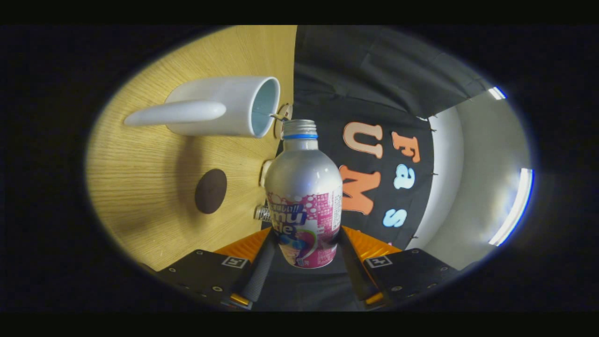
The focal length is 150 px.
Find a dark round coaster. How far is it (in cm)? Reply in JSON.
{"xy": [211, 190], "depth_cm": 26.0}
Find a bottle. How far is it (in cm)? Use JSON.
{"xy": [302, 180], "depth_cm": 10.2}
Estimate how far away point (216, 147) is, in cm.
23.9
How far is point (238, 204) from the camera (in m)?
0.436
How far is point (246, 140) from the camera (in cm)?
36.5
